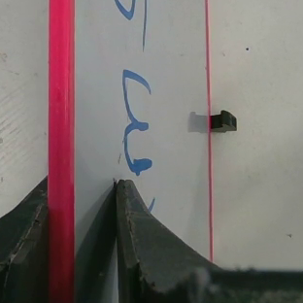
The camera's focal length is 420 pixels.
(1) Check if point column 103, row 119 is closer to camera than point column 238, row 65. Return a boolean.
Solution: true
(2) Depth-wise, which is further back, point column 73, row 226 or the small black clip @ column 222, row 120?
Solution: small black clip @ column 222, row 120
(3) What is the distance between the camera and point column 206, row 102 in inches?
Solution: 15.4
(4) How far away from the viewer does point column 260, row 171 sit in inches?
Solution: 17.2
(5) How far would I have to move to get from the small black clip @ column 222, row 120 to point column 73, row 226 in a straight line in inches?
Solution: 12.6
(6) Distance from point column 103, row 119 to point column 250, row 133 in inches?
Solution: 12.7
